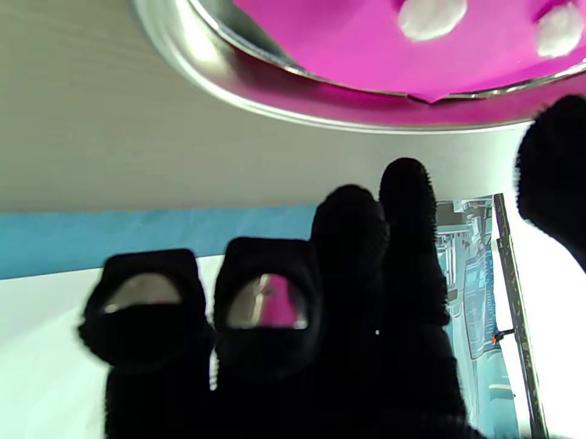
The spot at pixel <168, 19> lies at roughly 7 centimetres from the camera.
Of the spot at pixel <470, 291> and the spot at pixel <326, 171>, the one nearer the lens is the spot at pixel <326, 171>.
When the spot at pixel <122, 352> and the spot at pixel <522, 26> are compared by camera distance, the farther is the spot at pixel <522, 26>.
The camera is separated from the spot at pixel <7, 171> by 22 centimetres.
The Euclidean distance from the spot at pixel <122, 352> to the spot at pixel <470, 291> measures 109 centimetres.
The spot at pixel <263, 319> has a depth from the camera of 7 centimetres.
